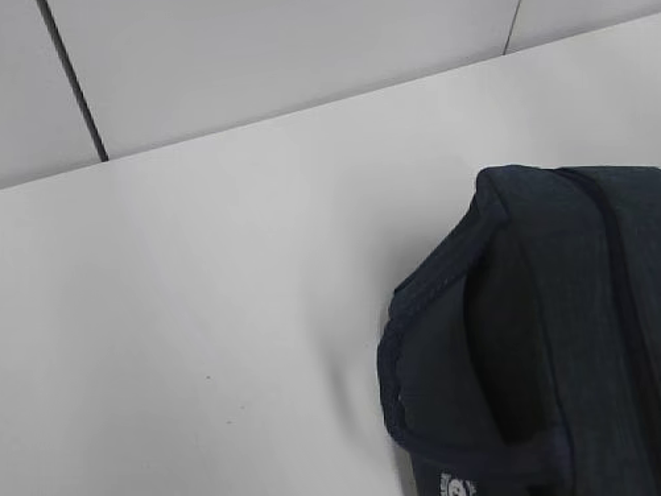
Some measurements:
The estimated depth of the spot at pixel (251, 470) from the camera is 0.46 m.
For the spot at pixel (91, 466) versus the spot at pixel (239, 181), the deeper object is the spot at pixel (239, 181).
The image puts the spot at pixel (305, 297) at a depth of 0.52 m.
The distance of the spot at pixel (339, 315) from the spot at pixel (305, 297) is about 0.03 m.
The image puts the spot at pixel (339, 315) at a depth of 0.52 m.
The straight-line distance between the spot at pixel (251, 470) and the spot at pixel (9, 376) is 0.19 m.
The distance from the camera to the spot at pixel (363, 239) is 0.55 m.
